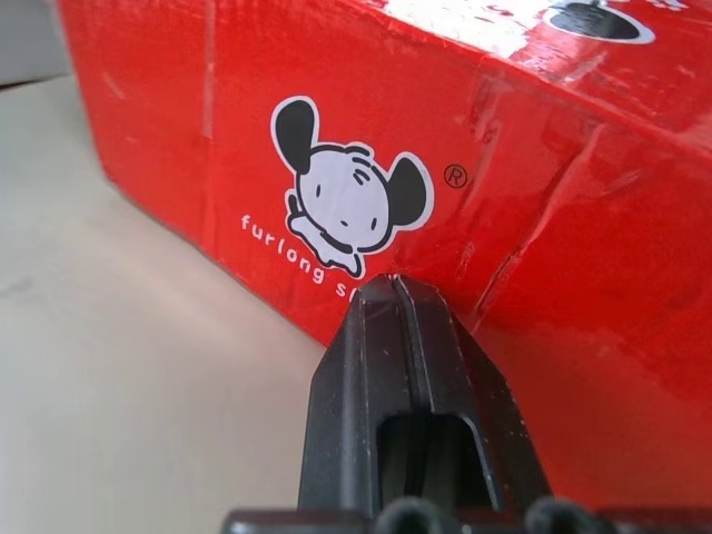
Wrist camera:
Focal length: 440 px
Which is further into the scene, pixel (x=306, y=318) or the red wall located at (x=556, y=200)? Answer: Pixel (x=306, y=318).
Find the depth of pixel (x=419, y=256). Answer: Around 9.1 cm.
I'd like the distance from the camera to pixel (x=37, y=268). Answer: Around 12.9 cm.
Is pixel (x=8, y=267) or is pixel (x=330, y=378) the farther one from the camera? Answer: Pixel (x=8, y=267).
Need depth of pixel (x=592, y=284) from the camera. Answer: Around 7.7 cm.
In this picture, how far from the camera is pixel (x=144, y=276)? Answer: Around 13.5 cm.
